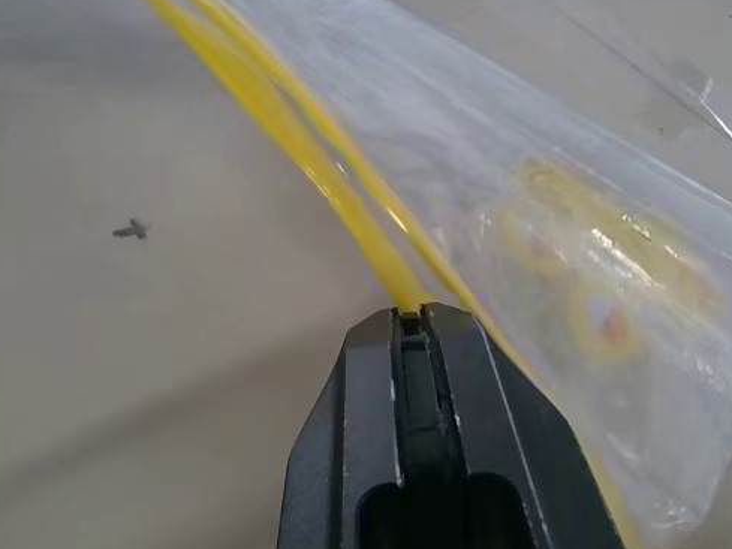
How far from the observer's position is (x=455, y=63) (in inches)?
8.31

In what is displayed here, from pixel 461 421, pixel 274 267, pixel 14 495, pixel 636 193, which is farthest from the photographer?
pixel 636 193

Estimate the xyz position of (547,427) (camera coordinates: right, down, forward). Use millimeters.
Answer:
(20, 17, 66)

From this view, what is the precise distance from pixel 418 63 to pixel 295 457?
6.68 inches

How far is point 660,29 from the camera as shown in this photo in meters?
0.259

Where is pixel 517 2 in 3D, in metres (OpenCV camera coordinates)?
(0.063, -0.114, 0.245)

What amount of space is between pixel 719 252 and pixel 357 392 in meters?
0.162

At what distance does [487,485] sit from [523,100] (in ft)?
0.572

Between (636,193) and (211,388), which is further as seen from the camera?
(636,193)

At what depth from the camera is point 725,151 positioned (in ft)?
0.718

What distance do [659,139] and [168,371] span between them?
186 mm

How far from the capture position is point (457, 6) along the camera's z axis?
233 millimetres

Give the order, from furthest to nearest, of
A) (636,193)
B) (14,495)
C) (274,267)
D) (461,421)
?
(636,193), (274,267), (14,495), (461,421)

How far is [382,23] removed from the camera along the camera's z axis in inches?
8.40

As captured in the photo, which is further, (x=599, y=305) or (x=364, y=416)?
(x=599, y=305)

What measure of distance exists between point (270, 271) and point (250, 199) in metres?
0.023

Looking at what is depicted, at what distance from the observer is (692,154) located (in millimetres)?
213

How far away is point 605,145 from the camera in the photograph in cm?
20.4

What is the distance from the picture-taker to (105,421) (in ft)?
0.390

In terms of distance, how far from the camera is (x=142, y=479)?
0.115m

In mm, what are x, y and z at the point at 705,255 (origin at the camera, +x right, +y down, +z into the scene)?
(106, -6, 184)

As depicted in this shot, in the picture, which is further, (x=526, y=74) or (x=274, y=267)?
(x=526, y=74)

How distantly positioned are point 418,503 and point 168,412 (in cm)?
7.5
